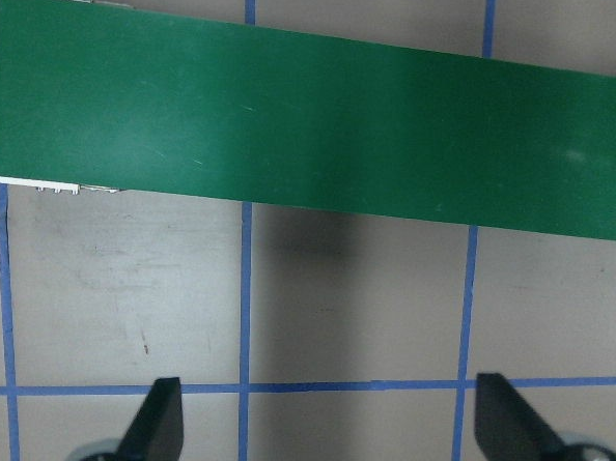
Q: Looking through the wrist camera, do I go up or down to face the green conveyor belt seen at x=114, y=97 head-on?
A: up
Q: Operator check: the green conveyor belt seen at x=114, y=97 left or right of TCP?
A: left
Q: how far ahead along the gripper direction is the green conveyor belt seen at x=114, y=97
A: approximately 260 millimeters
